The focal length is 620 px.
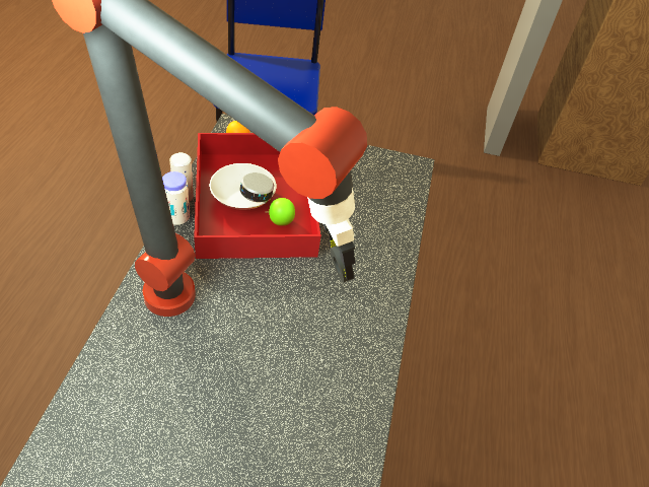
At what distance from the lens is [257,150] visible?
175.6 cm

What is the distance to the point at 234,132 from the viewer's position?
68.89 inches

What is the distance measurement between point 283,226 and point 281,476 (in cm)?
64.7

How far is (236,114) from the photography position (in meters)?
0.842

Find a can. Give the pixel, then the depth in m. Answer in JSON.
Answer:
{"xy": [257, 187], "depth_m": 1.551}

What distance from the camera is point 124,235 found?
2583 millimetres

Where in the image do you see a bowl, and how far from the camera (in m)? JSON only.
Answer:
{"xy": [229, 186], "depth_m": 1.655}

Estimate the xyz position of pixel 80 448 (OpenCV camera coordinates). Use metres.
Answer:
(-0.459, 0.386, 1.132)

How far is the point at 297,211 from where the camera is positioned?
1.624 meters

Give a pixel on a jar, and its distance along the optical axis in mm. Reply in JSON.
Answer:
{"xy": [176, 196], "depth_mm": 1471}

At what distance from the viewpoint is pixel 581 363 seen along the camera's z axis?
2401mm

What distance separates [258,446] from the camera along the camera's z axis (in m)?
1.177

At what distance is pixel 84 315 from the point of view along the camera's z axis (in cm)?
229.1

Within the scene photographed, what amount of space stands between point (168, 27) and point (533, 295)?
2127 mm

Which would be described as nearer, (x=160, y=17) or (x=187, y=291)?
(x=160, y=17)

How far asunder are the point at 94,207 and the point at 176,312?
152.9cm

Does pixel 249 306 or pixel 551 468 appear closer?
pixel 249 306

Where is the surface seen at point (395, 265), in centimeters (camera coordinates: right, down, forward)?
(17.6, 5.4, 153.6)

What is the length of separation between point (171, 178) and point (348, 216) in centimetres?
70.6

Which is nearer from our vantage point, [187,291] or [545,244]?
[187,291]
